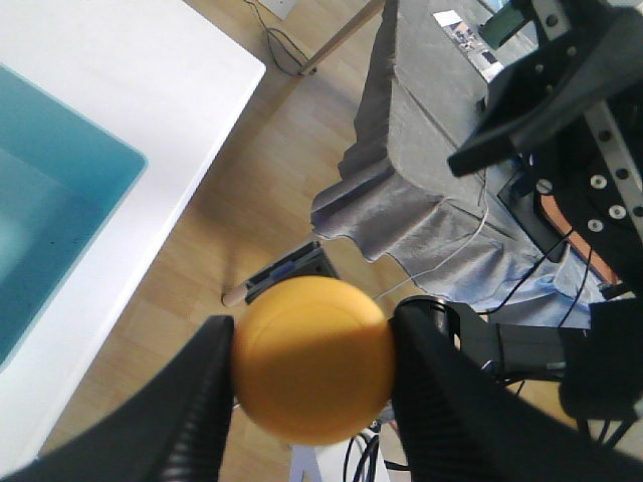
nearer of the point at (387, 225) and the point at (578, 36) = The point at (578, 36).
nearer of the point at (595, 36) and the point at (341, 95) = The point at (595, 36).
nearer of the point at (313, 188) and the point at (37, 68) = The point at (37, 68).
